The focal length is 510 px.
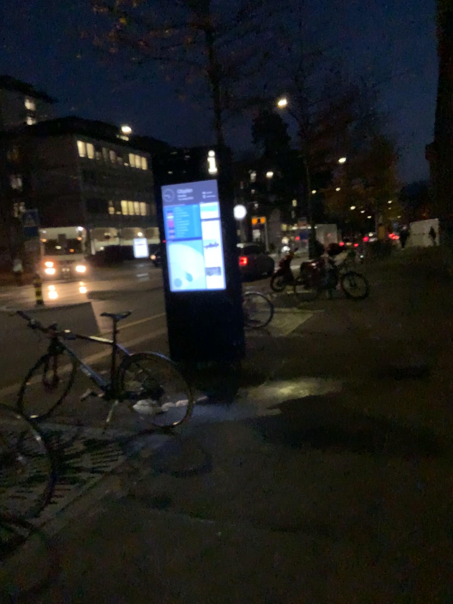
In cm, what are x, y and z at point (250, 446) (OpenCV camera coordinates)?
(18, 109, 366)

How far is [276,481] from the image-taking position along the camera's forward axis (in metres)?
3.11

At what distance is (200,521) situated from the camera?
2695mm

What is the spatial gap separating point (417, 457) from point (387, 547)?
42.4 inches

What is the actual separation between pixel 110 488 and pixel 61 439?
38.4 inches

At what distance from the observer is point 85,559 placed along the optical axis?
2428 mm

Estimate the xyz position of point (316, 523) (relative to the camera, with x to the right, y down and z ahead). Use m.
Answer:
(0.47, 1.18, 2.62)

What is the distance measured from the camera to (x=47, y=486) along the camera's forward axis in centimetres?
318

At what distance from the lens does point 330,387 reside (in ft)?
16.2

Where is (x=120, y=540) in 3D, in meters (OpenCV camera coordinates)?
(-0.53, 1.24, 2.56)

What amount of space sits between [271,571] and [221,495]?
73cm

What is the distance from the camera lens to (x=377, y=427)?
390 cm

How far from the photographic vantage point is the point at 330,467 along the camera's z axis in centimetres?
326

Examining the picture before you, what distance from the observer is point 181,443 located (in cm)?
376

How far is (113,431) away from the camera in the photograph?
13.2 ft
